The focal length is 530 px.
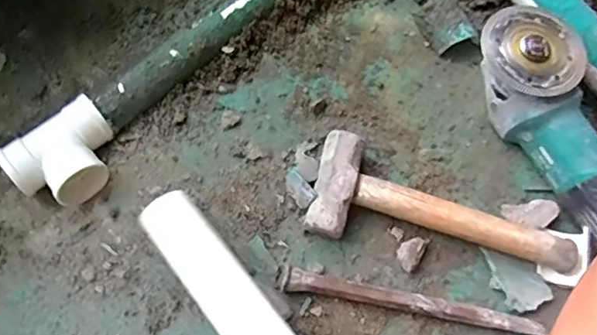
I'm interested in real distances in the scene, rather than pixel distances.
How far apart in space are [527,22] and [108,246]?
46.9 centimetres

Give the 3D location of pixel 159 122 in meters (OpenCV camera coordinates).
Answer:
(-0.150, -0.048, 0.558)

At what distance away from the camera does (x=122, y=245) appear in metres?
0.516

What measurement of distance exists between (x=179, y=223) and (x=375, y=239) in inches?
7.72

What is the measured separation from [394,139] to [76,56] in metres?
0.364

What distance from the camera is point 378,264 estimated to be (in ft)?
1.757

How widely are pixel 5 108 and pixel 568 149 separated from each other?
0.569 meters

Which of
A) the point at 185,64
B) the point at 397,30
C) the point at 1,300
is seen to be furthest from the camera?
the point at 397,30

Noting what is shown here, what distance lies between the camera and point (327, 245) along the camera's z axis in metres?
0.533

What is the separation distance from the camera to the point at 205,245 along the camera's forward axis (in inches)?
18.76

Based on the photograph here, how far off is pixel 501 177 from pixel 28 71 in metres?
0.520

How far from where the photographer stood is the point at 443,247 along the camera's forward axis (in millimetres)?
546

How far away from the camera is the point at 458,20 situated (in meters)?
0.598

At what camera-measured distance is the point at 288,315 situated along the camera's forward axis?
50.6 centimetres

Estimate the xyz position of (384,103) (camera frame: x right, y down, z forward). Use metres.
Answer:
(0.094, -0.071, 0.589)

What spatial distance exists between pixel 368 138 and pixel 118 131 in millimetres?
267

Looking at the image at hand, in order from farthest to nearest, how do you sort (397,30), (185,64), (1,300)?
(397,30) → (185,64) → (1,300)

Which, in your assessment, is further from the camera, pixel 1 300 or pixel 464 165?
pixel 464 165

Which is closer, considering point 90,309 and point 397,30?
point 90,309

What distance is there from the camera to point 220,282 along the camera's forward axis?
467mm

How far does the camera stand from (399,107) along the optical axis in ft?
1.932

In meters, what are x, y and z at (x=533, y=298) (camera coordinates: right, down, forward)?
(0.220, 0.123, 0.526)

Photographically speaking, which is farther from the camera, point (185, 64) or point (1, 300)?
point (185, 64)
